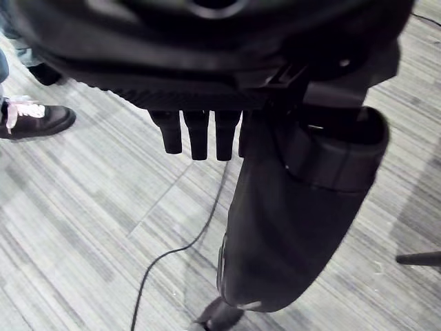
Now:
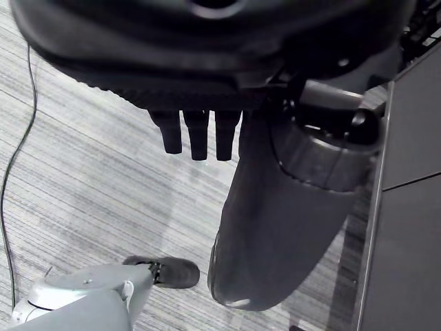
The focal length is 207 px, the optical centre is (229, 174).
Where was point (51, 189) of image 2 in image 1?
hidden
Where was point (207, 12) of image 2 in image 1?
on the gripper
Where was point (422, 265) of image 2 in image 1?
out of view
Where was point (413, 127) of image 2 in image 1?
out of view
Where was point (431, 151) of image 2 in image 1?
out of view
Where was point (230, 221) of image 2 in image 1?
on the gripper
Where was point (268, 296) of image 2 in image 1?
on the gripper
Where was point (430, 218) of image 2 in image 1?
out of view
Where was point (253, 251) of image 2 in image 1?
on the gripper
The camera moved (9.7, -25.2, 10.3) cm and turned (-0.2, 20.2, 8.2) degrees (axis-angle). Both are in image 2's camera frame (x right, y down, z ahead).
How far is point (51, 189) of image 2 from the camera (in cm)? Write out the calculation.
Same point in image 1: hidden, so can't triangulate
Depth ≈ 54.3 cm
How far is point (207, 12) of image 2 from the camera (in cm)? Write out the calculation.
Same point in image 1: it moves with the camera, so can't triangulate
Depth ≈ 3.9 cm
